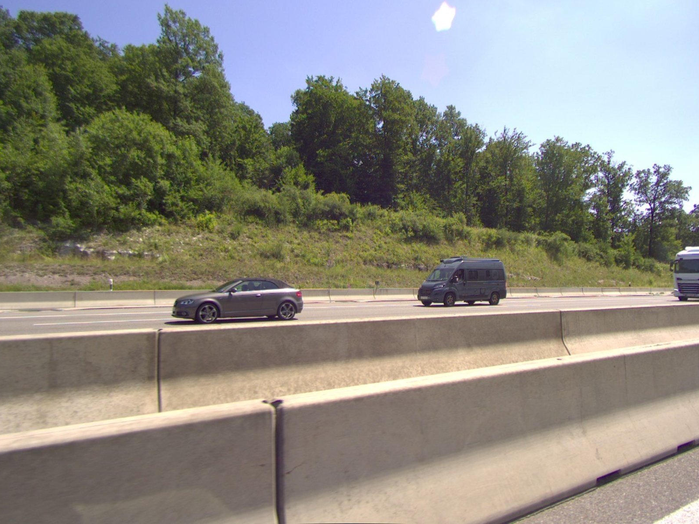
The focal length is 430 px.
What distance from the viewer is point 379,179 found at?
57.1m

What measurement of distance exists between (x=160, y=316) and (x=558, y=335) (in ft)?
42.1

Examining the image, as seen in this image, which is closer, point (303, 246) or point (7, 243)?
point (7, 243)

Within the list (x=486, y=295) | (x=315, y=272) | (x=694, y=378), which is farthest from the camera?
(x=315, y=272)

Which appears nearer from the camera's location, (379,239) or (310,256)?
(310,256)

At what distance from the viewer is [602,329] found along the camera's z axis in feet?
24.8

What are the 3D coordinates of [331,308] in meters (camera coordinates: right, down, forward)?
(-0.63, 1.62, 15.36)

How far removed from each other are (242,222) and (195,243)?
18.2ft

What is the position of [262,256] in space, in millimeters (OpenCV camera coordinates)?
(-6577, -401, 32747)

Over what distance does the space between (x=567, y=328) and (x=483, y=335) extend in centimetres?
198

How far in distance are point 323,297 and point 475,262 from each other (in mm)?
12003

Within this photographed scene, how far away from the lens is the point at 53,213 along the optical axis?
28404 millimetres

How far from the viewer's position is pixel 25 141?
3095cm

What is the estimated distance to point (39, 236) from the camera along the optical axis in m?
26.9

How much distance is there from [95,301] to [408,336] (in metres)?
20.6

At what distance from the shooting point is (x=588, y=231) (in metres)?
76.9

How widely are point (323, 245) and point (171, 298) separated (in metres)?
16.4

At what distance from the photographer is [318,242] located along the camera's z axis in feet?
124

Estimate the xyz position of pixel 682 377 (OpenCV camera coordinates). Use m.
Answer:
(3.18, 1.05, 4.06)

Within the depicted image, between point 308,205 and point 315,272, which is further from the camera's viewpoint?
point 308,205

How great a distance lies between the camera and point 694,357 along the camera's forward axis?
4.18 metres

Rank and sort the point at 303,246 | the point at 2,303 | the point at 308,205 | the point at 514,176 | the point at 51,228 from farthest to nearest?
1. the point at 514,176
2. the point at 308,205
3. the point at 303,246
4. the point at 51,228
5. the point at 2,303

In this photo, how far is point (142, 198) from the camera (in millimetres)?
31646
